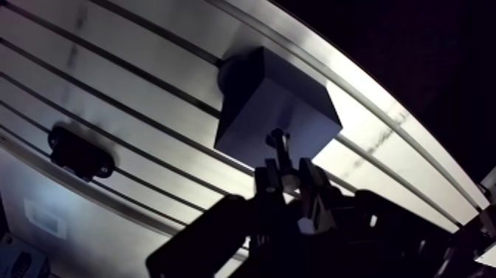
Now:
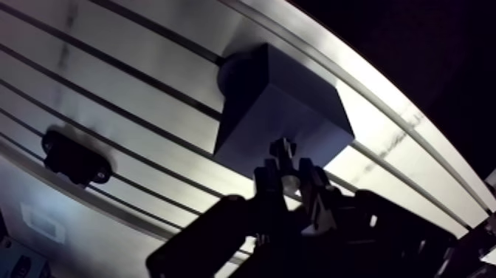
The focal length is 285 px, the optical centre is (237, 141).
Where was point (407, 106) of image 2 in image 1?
[392, 105]
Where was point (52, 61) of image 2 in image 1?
[61, 61]
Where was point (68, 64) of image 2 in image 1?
[76, 64]
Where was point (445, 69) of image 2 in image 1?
[439, 72]
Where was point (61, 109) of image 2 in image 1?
[68, 106]
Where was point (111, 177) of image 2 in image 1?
[114, 172]
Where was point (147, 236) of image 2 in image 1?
[148, 231]
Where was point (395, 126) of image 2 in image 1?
[382, 124]
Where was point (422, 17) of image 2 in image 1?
[416, 21]
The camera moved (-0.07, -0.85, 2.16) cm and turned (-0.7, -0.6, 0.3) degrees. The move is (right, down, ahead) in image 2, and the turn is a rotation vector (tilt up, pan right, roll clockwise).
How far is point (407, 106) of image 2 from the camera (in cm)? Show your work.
Same point in image 1: (392, 105)
Lens distortion: too large to triangulate
Estimated depth ~ 24.3 cm
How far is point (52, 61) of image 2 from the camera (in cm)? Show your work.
Same point in image 1: (61, 61)
Lens distortion: too large to triangulate
Estimated depth ~ 23.8 cm
